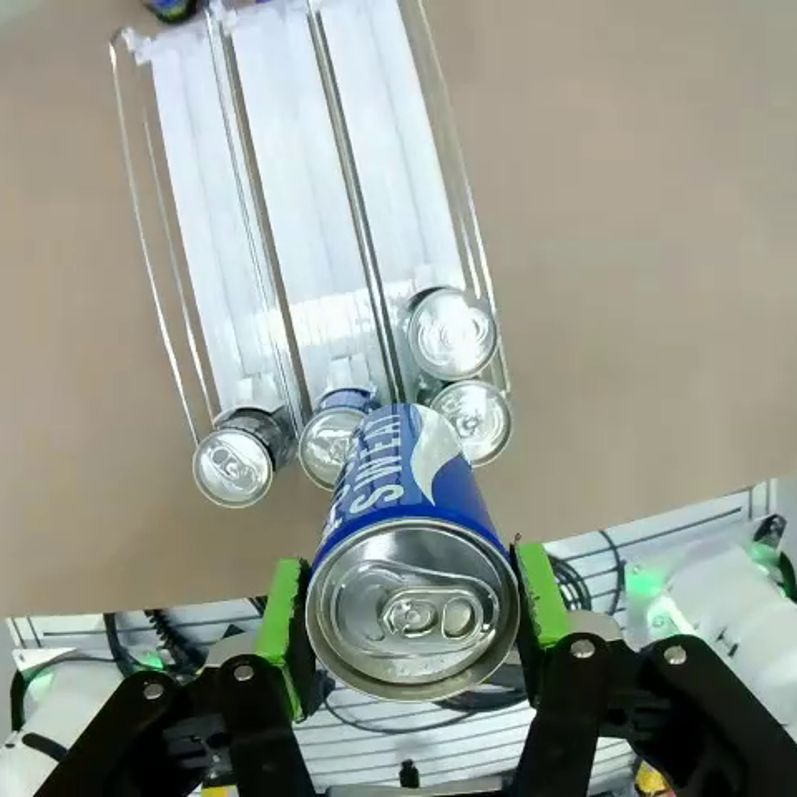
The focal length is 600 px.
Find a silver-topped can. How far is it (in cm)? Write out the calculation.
Pixel: (248, 444)
Edge pixels: (212, 432), (272, 474)
Size in pixels = √((272 - 212)² + (474 - 432)²) = 73 px
Actual size ≈ 4.6 cm
Depth = focal length × actual size / size in pixels = 600 × 4.6 / 73 = 37.8 cm
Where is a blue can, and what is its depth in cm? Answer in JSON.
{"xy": [414, 601], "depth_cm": 13.1}
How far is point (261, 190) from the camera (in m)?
0.452
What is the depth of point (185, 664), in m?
0.678
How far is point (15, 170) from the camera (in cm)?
45.3
